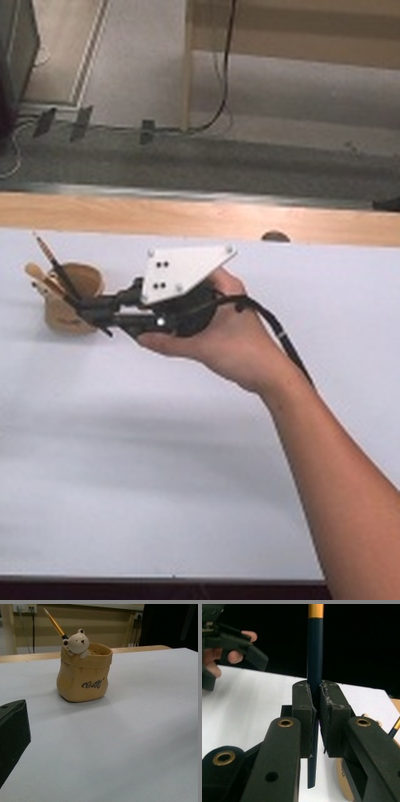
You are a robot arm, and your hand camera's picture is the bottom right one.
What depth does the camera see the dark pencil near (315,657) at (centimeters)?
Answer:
~10.2 cm
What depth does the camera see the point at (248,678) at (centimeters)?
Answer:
~40.6 cm
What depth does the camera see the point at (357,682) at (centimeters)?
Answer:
~121.8 cm
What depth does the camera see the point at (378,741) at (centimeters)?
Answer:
~6.3 cm
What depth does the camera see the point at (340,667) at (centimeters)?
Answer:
~111.1 cm
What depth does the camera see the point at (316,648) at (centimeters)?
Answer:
~10.1 cm
